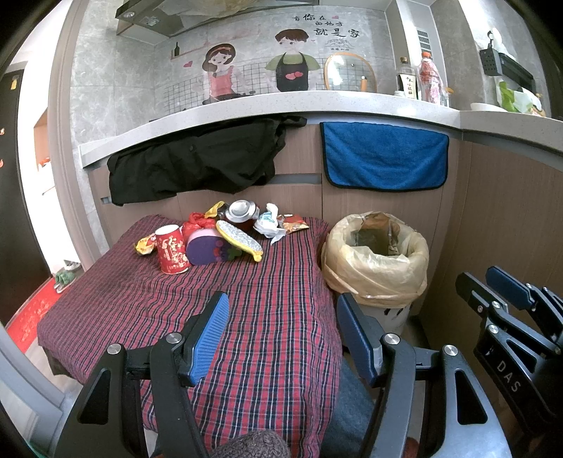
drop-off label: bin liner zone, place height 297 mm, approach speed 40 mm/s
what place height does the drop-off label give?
The label gives a place height of 297 mm.
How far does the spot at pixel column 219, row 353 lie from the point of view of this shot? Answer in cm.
~23.5 cm
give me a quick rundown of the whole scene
A table with a dark striped cloth holds a pile of mixed items, next to a bin with a plastic liner. Behind them is a curved counter with dark and blue cloths hanging over it, and cartoon figures decorate the wall above. Black gripper arms with blue pads show at the bottom and right.
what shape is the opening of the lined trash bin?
roughly round
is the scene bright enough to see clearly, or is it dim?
bright enough to see clearly
